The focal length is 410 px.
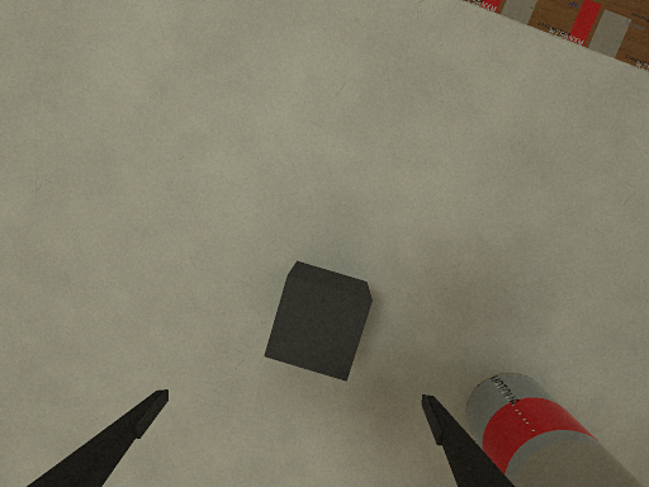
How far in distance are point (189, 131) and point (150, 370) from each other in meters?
0.156

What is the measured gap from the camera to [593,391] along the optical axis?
259 mm

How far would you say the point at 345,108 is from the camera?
24.4 centimetres

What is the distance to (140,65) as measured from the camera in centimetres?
24.6

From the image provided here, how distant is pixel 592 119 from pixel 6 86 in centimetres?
35.1

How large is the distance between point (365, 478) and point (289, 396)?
0.076 m

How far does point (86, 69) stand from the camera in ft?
0.813

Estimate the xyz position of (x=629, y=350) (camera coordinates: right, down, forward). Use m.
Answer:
(0.189, 0.066, 0.255)

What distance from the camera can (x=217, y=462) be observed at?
27.5 centimetres

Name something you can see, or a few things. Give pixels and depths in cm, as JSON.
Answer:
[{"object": "can", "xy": [539, 438], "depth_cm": 19.2}, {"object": "cube", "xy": [320, 320], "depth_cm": 21.3}]

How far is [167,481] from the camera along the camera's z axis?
0.913 feet

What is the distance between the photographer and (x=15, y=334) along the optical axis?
0.270 m

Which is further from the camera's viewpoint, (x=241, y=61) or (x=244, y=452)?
(x=244, y=452)

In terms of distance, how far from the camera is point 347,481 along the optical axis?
273 mm

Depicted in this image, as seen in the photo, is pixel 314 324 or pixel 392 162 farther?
pixel 392 162

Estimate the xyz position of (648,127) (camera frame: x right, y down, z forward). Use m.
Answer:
(0.188, -0.067, 0.238)

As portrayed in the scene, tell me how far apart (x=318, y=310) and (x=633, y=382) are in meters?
0.208

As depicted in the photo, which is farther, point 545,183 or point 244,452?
point 244,452
